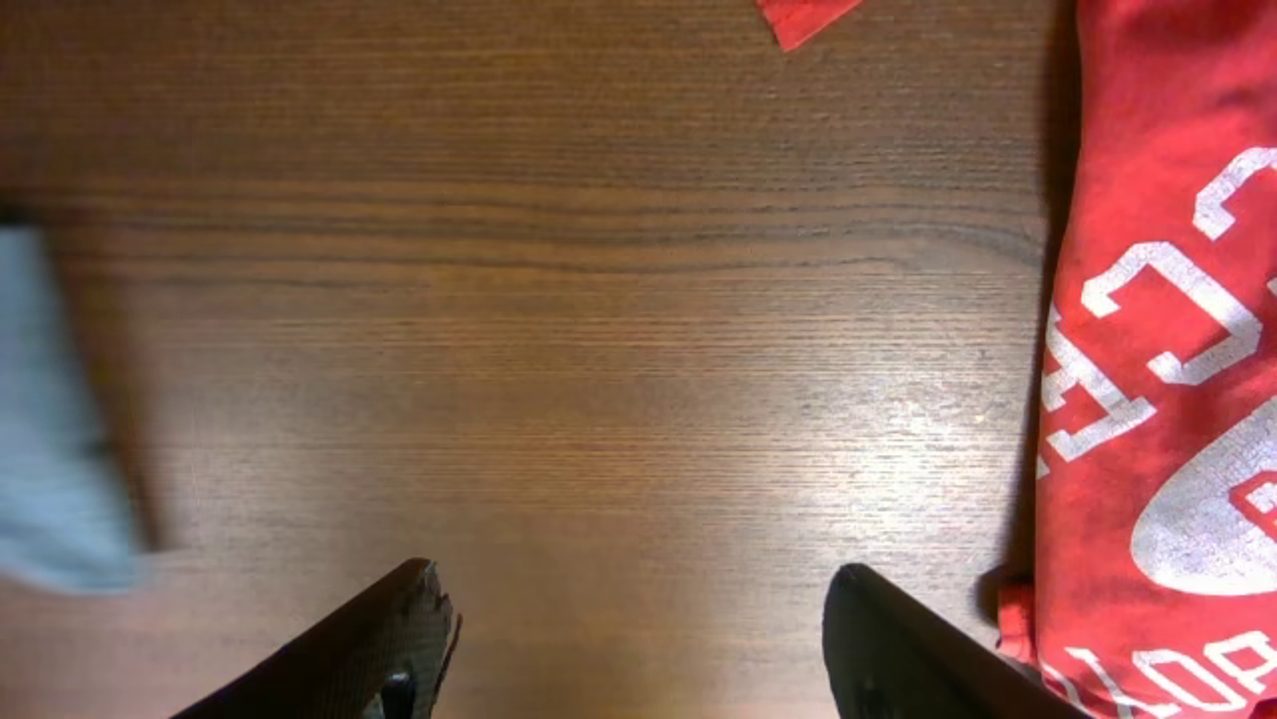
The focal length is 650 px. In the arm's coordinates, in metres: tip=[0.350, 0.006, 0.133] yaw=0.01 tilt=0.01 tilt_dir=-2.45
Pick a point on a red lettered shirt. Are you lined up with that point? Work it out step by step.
Red lettered shirt: pixel (1154, 592)
Going straight down, the gripper lands at: (637, 287)
Error right in the image ~ 0.184 m
Error up in the image ~ -0.098 m
Image right, in the arm's axes = (cos(yaw), sin(yaw)) = (cos(0.01), sin(0.01)) = (1.000, 0.010)
Image up, in the arm's axes = (-sin(yaw), cos(yaw)) = (-0.010, 1.000)
Move = error right * image right + error up * image up = 0.184 * (1.000, 0.010) + (-0.098) * (-0.010, 1.000) = (0.185, -0.096) m
New position = tip + move = (0.350, 0.006) + (0.185, -0.096) = (0.535, -0.090) m
Length of the move = sqrt(0.185**2 + (-0.096)**2) = 0.208 m
Lined up (within 0.02 m)? 0.208 >= 0.02, so no
